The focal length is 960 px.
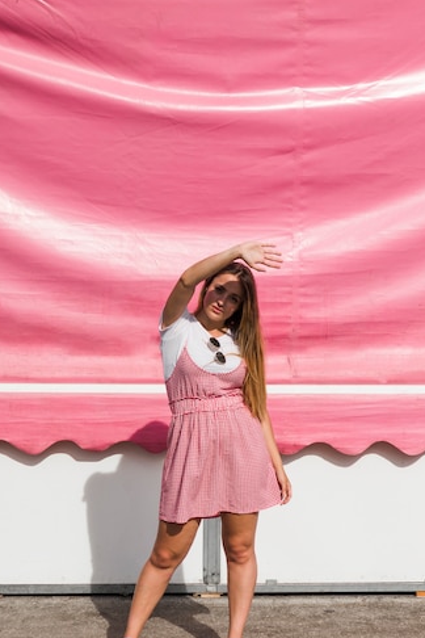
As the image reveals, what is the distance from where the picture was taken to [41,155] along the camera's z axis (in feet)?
14.1

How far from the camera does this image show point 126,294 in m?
4.31

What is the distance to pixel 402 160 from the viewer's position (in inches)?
173

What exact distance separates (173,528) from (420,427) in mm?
1448

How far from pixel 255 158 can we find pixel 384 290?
840 mm

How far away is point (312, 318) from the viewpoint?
14.2 ft

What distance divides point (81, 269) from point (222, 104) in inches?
38.4

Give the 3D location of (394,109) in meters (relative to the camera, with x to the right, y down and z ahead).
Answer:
(0.83, -0.95, 4.38)

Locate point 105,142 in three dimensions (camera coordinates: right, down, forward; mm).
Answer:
(-481, -793, 4343)

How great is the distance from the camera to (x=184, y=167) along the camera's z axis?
435 centimetres

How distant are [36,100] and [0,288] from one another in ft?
2.79

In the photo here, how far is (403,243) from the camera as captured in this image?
4.35 meters

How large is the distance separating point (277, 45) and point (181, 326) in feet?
5.41

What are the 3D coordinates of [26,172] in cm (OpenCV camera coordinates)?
(-83, -65, 431)

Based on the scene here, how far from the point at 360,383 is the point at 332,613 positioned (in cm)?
102

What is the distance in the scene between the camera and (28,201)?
14.1ft

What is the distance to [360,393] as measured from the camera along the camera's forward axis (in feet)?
14.2

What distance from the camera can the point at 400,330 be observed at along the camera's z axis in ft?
14.3
